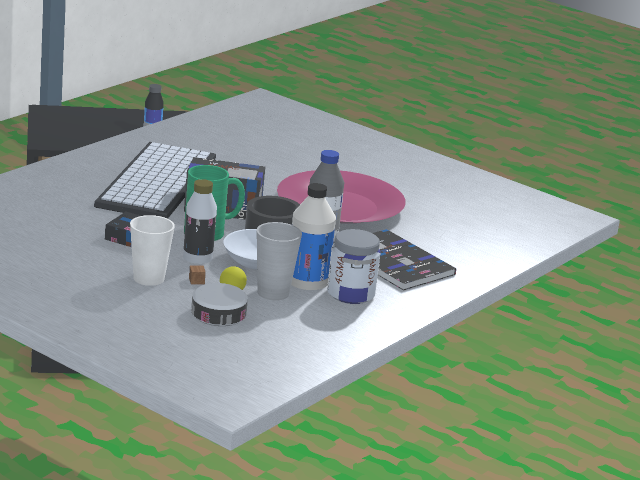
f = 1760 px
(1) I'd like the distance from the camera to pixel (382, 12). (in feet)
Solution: 23.9 feet
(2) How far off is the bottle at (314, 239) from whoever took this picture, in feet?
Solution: 9.1 feet
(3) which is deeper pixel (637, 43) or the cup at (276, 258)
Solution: pixel (637, 43)
